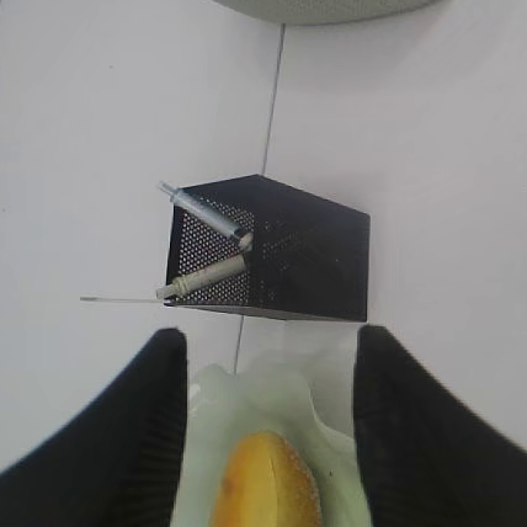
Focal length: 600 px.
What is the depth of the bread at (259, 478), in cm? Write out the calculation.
Actual size: about 5.2 cm
Endpoints: (223, 478), (312, 478)
Apparent size = 312 - 223 = 89 px
Distance from the camera = focal length * actual size / apparent size = 600 * 5.2 / 89 = 35.1 cm
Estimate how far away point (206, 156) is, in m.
0.519
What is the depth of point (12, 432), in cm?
64.2
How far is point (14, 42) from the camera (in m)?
0.845
